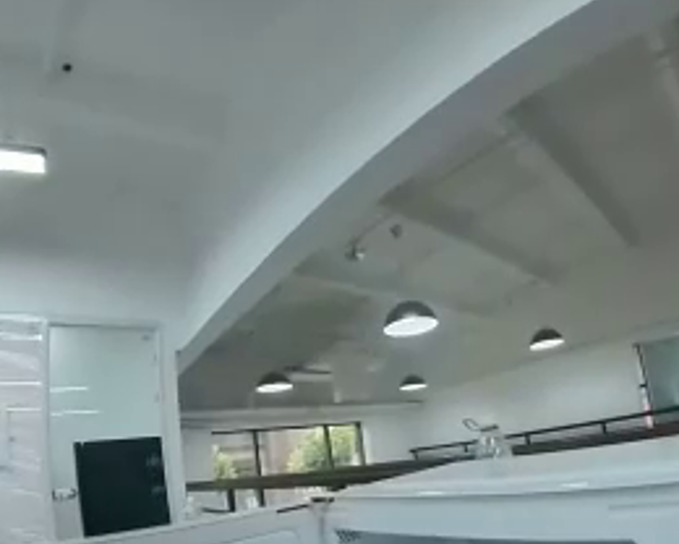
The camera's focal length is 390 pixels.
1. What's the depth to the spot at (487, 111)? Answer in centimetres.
~137 centimetres.
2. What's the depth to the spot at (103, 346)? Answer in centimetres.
~307 centimetres.
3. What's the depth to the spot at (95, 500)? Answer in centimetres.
~134 centimetres.
